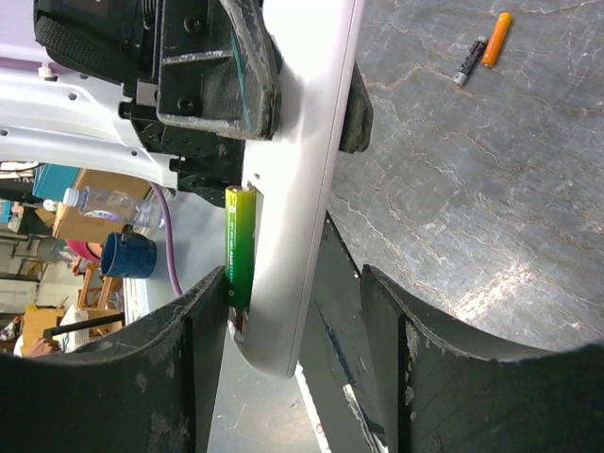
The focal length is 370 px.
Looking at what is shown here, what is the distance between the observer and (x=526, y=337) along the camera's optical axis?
25.4cm

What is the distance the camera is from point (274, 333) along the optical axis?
122 millimetres

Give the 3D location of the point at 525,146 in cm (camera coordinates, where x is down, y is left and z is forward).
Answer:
(-6.1, -17.2, 27.9)

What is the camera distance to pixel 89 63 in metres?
0.217

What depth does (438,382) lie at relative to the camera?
68 mm

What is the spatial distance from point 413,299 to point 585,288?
0.660 feet

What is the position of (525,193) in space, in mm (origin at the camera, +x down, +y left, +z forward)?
(-25, -168, 273)

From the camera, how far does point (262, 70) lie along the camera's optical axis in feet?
0.295

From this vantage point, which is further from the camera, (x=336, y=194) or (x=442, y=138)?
(x=336, y=194)

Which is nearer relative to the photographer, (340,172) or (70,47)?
(70,47)

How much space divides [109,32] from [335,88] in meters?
0.169

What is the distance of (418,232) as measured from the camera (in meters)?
0.333

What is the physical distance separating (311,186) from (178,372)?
0.058m

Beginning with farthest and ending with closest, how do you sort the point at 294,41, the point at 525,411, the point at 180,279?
the point at 180,279, the point at 294,41, the point at 525,411

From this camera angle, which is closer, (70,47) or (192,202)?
(70,47)

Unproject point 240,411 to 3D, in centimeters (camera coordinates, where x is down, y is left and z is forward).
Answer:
(23.3, 7.6, 46.3)

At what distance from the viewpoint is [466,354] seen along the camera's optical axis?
61mm

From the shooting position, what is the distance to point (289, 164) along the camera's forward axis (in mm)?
104

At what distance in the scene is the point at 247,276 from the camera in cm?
12.8

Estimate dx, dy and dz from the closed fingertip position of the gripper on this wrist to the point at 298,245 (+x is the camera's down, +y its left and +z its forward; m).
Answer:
(-0.013, -0.002, -0.038)

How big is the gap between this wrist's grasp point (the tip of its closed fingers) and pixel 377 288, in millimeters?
41

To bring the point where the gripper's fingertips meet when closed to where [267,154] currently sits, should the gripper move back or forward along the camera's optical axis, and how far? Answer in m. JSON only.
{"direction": "back", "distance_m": 0.038}

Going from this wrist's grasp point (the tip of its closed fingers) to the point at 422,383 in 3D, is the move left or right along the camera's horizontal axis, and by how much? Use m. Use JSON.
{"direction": "right", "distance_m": 0.028}

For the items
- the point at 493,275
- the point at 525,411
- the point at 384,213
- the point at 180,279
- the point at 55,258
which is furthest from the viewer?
the point at 55,258

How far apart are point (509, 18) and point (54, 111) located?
0.369m

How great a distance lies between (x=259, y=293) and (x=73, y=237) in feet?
3.014

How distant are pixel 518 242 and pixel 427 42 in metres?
0.221
